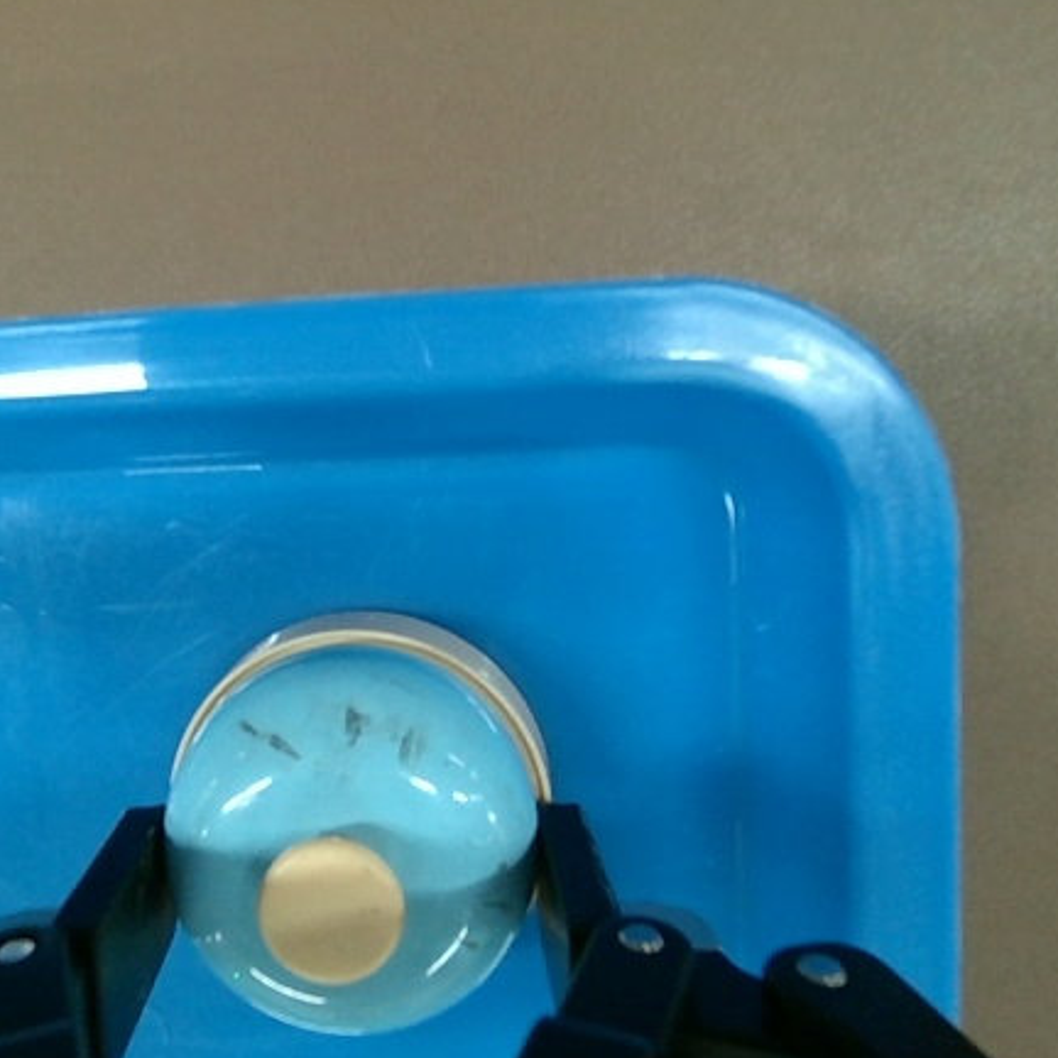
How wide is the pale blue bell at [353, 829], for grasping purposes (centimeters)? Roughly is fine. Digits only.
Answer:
5
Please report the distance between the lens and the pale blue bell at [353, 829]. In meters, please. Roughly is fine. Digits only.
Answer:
0.13
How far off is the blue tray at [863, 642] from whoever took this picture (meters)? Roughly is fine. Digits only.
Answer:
0.13
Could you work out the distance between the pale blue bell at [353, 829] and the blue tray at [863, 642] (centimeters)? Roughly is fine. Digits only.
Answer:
7
